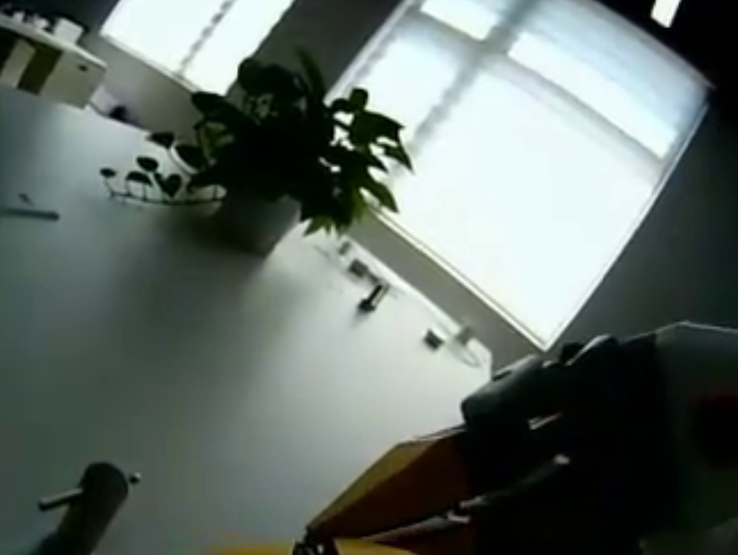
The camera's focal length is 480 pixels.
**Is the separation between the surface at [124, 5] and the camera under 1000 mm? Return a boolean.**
false

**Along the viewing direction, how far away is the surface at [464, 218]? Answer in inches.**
97.9 in

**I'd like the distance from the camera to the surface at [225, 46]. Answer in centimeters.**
301.1 cm

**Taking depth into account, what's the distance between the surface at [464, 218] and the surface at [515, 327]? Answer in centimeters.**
61.5 cm

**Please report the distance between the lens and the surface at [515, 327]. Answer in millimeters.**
2337 mm

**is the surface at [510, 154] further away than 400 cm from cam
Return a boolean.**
false

